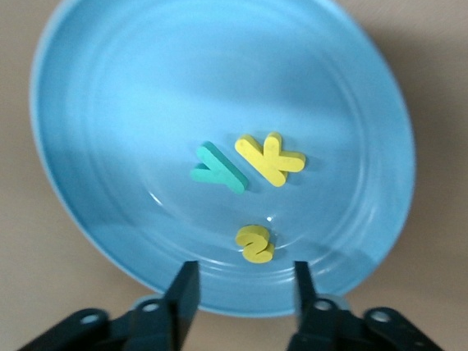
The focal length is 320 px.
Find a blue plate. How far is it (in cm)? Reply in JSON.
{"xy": [98, 64], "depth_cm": 16.2}
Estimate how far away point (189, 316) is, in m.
0.14
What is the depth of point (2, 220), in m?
0.25
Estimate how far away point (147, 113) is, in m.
0.17
